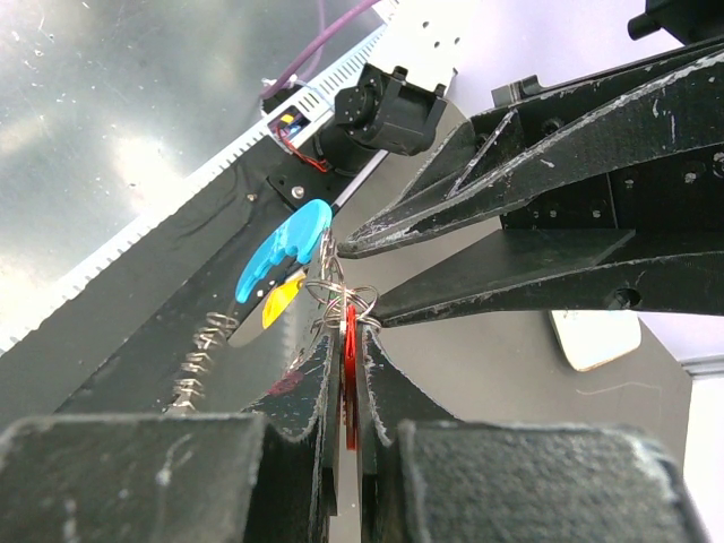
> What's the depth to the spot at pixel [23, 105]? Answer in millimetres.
I'd say 363mm.
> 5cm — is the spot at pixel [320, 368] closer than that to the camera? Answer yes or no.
no
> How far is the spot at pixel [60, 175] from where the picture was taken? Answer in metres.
The depth is 0.363m.
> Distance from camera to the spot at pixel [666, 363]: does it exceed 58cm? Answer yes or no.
yes
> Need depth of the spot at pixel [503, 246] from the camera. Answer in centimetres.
Its depth is about 17.0cm.
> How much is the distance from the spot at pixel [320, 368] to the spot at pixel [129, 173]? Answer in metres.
About 0.369m, straight-line.
